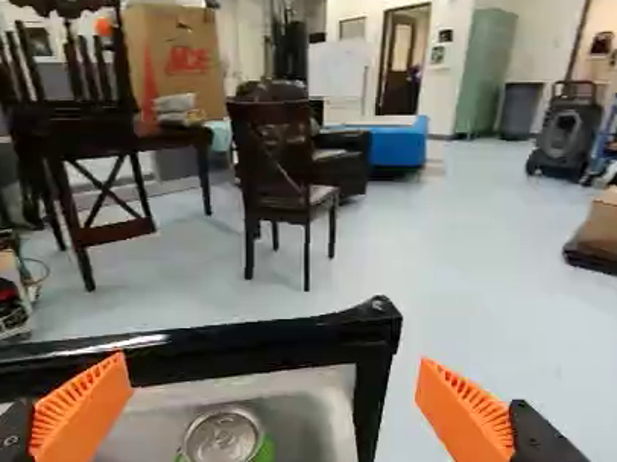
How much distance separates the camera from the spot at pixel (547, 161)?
about 4.131 m
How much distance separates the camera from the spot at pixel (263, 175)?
about 1.882 m
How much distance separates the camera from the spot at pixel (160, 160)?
about 3.626 m
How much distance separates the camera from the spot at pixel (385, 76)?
about 7.324 m
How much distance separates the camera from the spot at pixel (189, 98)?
about 2.052 m
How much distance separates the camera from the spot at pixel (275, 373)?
about 0.245 m
